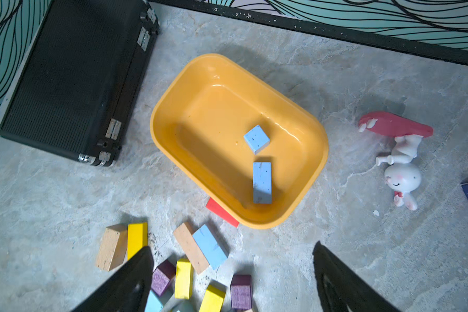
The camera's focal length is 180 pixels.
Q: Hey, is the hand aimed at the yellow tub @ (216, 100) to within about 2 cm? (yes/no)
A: no
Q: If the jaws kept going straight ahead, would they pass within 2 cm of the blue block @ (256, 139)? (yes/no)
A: no
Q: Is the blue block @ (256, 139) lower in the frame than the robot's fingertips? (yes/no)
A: no
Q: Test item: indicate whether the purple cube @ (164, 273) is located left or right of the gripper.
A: left
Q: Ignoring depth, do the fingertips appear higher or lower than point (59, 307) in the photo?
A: higher
